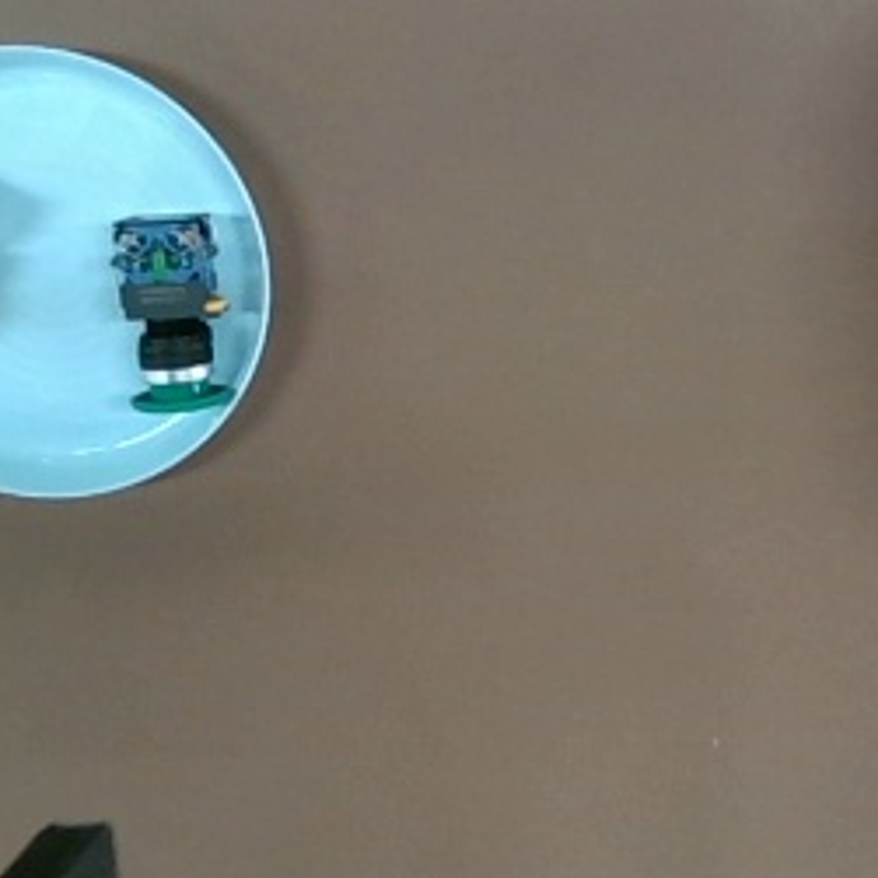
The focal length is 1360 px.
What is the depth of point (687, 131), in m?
0.558
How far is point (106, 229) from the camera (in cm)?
55.3
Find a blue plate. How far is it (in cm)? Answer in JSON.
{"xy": [15, 400], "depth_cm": 56.5}
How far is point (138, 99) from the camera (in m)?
0.538
